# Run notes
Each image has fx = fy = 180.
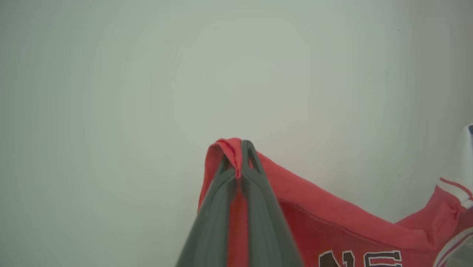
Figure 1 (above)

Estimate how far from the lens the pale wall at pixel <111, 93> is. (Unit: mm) 248 millimetres
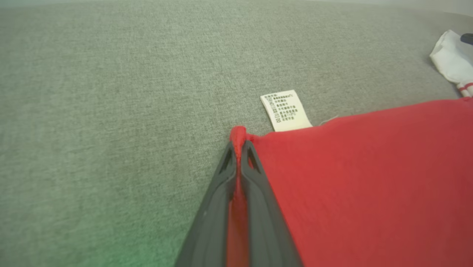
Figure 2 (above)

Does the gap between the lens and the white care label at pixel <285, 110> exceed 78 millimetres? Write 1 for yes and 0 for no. 1
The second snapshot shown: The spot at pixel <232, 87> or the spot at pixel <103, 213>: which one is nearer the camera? the spot at pixel <103, 213>
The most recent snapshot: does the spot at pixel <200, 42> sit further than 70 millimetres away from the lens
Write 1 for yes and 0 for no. 1
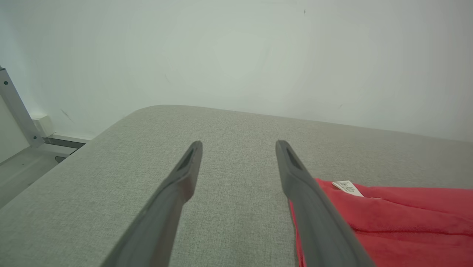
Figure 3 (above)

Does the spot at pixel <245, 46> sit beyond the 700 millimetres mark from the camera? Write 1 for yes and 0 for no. 0
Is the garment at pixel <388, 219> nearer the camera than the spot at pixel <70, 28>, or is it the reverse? the garment at pixel <388, 219>
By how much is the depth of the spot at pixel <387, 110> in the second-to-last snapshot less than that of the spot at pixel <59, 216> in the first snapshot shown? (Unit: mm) 107 millimetres
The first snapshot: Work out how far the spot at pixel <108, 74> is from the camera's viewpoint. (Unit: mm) 249 millimetres
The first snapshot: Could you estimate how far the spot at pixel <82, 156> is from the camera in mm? 244 millimetres
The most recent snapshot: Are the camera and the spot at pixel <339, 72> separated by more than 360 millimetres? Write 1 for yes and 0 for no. 1
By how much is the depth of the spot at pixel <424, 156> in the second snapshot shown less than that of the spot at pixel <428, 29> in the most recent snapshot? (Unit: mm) 343 millimetres
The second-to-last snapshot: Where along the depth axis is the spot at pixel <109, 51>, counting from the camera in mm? 118 millimetres
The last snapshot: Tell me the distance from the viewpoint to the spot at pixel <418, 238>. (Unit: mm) 183 millimetres
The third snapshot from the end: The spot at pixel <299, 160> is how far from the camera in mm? 360 millimetres
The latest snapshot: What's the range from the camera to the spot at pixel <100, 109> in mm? 696 millimetres
